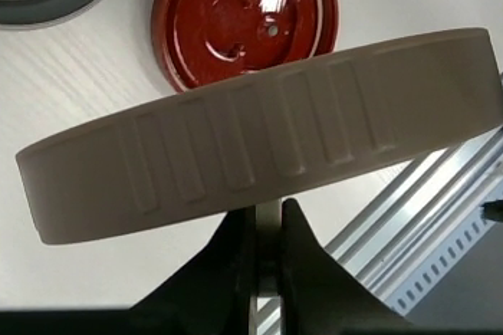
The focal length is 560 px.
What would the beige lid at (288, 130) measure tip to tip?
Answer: 0.095 metres
